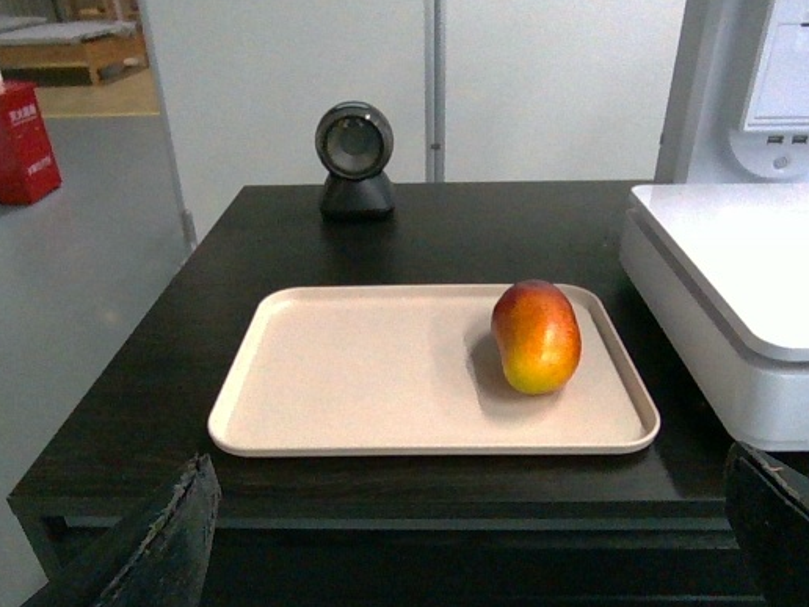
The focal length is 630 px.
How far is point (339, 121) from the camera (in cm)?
72.7
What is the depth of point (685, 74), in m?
0.65
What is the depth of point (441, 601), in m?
0.42
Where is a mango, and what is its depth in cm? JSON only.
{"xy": [535, 336], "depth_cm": 43.6}
